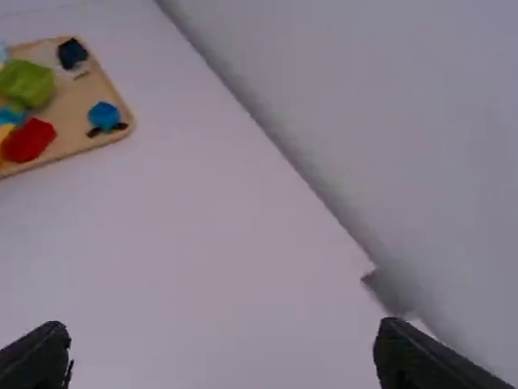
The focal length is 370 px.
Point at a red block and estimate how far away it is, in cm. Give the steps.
Position in the image: (27, 141)
Edge pixels: (9, 160), (46, 122)
Span in the image = √((46 − 9)² + (160 − 122)²) = 53 px
True span ≈ 6.8 cm
Depth = focal length × true span / span in the image = 370 × 6.8 / 53 = 47.5 cm
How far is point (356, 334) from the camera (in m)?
0.385
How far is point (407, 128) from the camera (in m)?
0.361
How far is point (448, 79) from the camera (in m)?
0.308
